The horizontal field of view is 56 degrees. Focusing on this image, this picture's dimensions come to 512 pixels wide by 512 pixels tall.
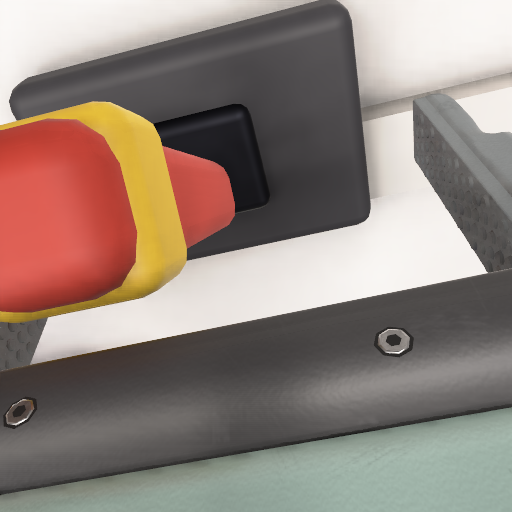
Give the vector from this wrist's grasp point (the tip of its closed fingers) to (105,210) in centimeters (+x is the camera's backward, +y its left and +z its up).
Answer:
(8.7, 1.3, -2.0)

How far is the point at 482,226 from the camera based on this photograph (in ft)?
0.346

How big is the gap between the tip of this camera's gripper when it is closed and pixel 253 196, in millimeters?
62

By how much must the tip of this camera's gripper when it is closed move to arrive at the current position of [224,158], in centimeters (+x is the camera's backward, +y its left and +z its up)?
(-5.0, 0.6, 1.4)

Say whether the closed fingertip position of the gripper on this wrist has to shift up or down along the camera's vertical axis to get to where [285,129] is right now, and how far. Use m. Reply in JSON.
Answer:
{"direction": "up", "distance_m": 0.026}

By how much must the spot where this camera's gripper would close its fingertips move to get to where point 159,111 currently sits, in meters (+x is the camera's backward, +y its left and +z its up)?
(-0.042, 0.032, 0.032)

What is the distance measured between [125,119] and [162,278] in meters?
0.024

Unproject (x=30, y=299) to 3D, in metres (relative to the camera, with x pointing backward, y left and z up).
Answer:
(-0.065, 0.030, -0.006)

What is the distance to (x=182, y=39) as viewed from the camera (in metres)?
0.187

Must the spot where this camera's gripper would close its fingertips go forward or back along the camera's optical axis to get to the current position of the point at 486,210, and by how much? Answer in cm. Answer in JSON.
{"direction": "back", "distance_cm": 4.9}

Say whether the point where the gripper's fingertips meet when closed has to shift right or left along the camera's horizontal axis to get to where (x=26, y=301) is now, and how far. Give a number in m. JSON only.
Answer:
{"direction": "left", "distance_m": 0.024}

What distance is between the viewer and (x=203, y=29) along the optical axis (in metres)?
0.198

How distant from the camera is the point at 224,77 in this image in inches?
7.30

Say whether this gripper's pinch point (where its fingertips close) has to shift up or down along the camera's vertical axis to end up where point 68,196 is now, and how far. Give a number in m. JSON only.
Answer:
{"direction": "down", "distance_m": 0.019}

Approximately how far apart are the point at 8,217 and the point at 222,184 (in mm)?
103

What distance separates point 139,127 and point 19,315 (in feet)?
0.111

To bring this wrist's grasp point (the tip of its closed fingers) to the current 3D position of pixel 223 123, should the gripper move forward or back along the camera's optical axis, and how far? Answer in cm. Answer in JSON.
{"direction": "forward", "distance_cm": 4.1}

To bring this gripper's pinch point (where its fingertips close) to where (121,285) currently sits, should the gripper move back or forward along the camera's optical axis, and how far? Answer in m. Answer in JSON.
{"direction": "back", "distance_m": 0.081}

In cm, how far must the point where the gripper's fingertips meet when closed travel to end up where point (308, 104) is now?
6.2

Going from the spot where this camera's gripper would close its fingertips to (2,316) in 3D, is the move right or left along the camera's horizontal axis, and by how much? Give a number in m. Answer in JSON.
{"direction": "left", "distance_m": 0.031}
